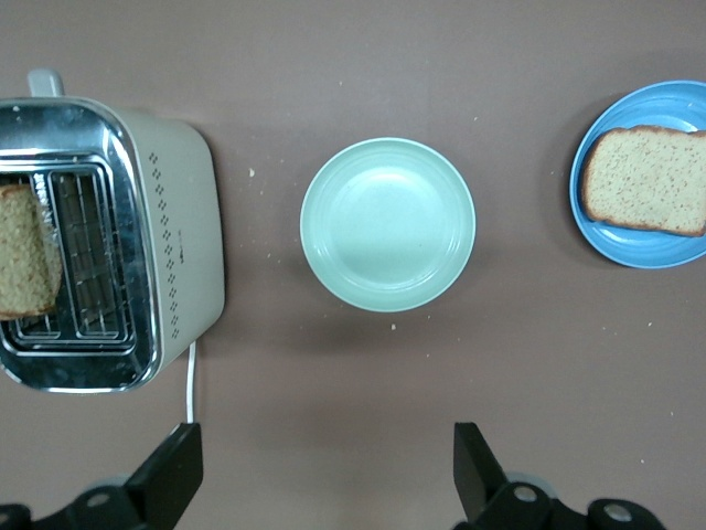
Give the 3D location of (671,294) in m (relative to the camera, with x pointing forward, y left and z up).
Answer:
(0.508, -0.378, -0.029)

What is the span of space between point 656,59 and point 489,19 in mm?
184

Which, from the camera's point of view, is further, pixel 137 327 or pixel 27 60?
pixel 27 60

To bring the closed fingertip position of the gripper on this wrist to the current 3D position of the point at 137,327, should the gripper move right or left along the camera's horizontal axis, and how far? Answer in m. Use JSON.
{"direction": "left", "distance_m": 0.176}

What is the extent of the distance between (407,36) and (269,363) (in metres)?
0.424

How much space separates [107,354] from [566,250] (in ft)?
1.617

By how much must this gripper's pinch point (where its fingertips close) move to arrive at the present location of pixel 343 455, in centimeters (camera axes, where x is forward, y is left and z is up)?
(42.2, 0.8, -19.3)

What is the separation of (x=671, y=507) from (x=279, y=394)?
21.71 inches

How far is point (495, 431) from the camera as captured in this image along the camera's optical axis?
564 millimetres

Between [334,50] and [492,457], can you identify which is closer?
[492,457]

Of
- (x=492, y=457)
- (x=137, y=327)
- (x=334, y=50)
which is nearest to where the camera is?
(x=492, y=457)

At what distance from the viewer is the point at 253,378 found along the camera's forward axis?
566mm

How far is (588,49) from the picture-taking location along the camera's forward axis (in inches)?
17.87

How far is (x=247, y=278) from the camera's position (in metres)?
0.534

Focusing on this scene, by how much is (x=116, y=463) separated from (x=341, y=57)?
0.626 m

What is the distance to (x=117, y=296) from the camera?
14.05 inches

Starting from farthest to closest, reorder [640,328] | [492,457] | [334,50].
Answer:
[640,328], [334,50], [492,457]

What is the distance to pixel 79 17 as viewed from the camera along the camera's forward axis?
47.4 cm

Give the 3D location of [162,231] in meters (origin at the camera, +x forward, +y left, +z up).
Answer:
(0.370, 0.169, 0.034)

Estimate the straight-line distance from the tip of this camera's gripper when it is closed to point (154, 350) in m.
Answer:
0.263

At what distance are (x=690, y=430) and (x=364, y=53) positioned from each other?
61.8 centimetres

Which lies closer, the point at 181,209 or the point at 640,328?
the point at 181,209

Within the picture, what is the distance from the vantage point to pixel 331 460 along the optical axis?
1.933 ft

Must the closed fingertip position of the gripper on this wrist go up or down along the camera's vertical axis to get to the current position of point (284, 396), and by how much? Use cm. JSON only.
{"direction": "down", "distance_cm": 10.7}

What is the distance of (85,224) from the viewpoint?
1.199ft

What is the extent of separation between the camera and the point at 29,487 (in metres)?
0.630

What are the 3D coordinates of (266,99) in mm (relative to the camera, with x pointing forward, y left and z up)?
(483, 103, 193)
